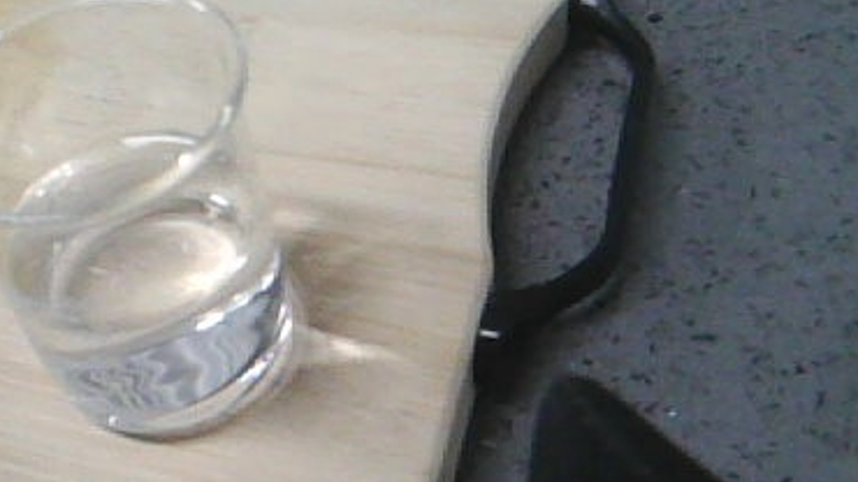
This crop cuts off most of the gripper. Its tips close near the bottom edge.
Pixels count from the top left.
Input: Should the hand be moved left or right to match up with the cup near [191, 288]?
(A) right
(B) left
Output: (B)
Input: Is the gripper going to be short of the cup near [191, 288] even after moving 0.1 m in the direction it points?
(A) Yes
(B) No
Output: (B)
